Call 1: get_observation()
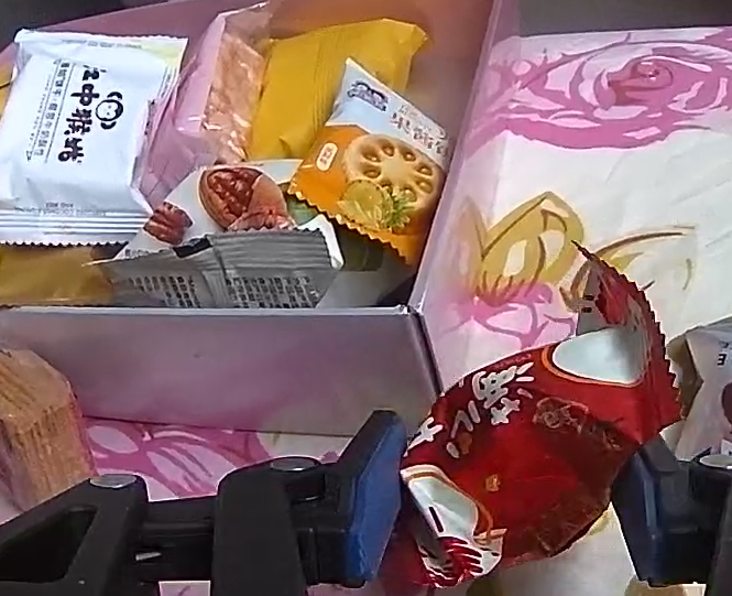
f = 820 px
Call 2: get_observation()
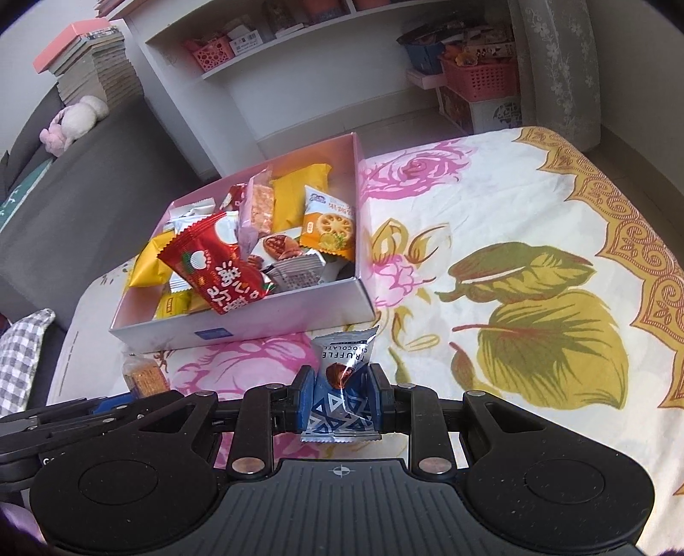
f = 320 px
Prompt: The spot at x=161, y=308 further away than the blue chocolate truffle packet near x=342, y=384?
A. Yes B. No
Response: A

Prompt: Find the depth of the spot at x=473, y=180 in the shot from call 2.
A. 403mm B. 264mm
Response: B

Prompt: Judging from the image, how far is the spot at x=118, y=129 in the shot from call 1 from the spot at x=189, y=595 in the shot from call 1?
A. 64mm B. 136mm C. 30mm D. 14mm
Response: B

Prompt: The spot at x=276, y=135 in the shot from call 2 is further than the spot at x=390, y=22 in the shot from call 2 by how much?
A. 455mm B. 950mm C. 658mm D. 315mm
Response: D

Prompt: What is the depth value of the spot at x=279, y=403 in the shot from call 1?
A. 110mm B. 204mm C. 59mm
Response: B

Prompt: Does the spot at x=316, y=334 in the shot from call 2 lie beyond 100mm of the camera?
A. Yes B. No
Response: A

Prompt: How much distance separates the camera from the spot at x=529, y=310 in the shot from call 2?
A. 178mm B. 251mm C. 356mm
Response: A

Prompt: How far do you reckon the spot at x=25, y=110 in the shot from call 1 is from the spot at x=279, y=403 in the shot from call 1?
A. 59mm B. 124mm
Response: B

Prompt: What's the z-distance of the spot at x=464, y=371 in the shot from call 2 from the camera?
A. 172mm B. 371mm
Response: A

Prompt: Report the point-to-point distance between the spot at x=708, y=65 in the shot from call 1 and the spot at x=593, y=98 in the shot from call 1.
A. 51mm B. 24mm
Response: A

